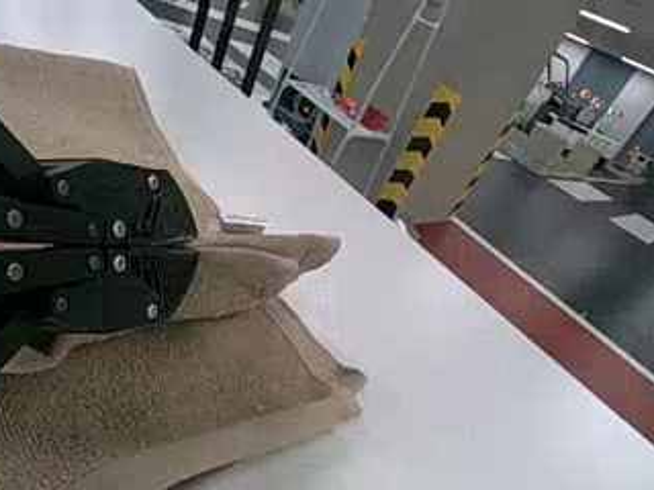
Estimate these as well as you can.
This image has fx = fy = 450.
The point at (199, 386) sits 0.22m from the camera.
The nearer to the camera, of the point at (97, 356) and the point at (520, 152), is the point at (97, 356).
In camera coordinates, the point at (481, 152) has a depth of 2.63m.
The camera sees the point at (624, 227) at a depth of 5.41m.
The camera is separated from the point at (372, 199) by 2.43m.
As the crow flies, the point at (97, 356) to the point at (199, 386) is 0.05m.
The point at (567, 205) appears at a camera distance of 5.18m.
